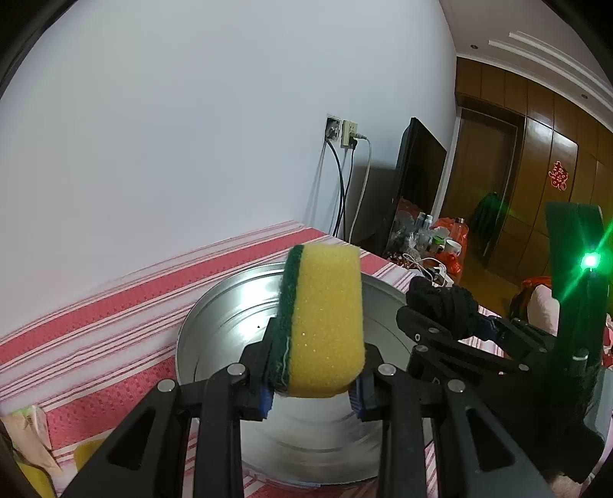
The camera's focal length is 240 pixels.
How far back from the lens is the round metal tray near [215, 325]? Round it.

0.24 m.

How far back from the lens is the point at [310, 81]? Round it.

0.47 m.

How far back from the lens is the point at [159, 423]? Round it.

0.05 m.

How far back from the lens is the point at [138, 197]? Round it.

0.31 m.

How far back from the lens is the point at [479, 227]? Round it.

2.82 m.

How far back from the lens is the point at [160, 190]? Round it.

0.33 m.

